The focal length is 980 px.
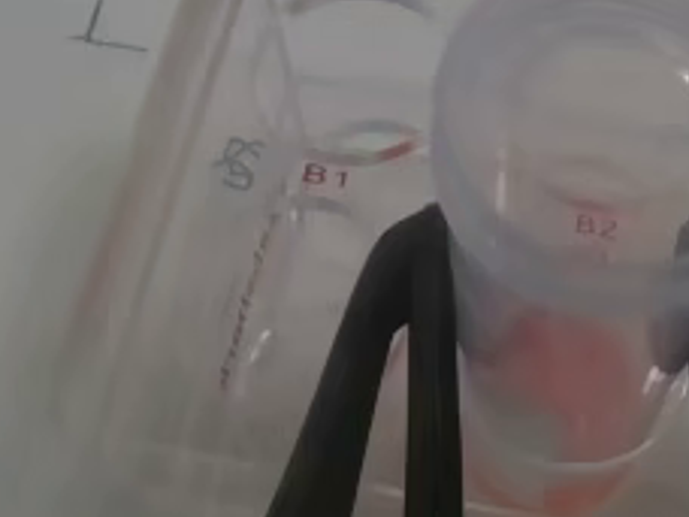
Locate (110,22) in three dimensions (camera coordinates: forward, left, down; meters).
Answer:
(0.245, 0.054, -0.056)

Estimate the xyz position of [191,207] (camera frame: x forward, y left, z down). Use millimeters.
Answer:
(221, 32, -11)

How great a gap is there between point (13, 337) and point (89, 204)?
0.108ft

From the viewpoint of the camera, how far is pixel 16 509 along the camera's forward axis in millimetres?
195

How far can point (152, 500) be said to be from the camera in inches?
7.60

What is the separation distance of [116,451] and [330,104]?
8.9 cm

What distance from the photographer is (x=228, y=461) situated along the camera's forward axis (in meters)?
0.195

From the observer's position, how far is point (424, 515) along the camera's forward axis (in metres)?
0.089

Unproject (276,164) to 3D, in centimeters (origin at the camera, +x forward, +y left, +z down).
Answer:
(22.3, 1.4, -2.1)

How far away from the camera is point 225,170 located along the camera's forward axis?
22.4 cm

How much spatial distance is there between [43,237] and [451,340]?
0.135m

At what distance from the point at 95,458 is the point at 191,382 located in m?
0.023

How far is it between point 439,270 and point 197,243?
0.108 m

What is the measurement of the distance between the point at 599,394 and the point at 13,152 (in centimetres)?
15.9

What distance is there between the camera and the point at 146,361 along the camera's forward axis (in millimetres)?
206

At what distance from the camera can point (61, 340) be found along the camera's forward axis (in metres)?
0.210

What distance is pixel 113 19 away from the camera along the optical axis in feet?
0.804

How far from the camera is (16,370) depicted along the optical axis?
208 mm
